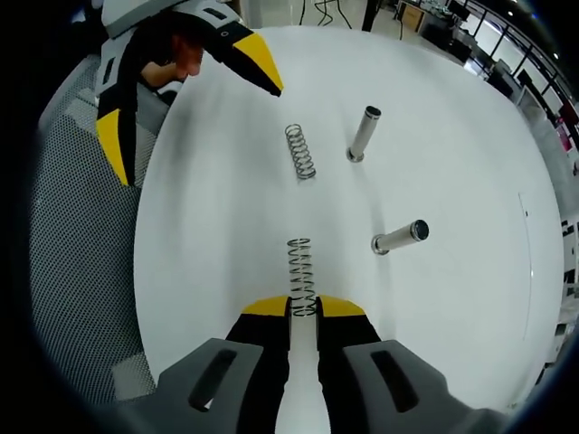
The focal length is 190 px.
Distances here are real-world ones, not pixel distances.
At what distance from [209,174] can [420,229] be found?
0.559 ft

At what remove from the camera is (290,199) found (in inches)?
6.08

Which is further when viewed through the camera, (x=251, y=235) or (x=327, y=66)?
(x=327, y=66)

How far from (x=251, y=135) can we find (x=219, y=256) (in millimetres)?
117

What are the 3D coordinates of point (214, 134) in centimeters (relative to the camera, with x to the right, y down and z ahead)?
(-8.6, -8.4, 17.6)

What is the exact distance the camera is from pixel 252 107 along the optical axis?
0.614 feet

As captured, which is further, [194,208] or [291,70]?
[291,70]

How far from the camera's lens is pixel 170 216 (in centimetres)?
14.9

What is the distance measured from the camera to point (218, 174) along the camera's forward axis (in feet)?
0.529

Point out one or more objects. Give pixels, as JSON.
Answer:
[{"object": "chair", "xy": [72, 235]}]

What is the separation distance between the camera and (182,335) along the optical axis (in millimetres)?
117

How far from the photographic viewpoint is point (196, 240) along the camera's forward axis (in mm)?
143

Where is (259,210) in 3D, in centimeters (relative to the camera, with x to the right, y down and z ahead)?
(-3.0, -0.3, 15.1)

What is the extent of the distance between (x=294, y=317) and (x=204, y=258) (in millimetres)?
85

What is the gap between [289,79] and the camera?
20.5 cm

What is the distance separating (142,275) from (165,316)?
45 millimetres

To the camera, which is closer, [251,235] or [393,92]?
[251,235]

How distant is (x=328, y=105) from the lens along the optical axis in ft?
0.618
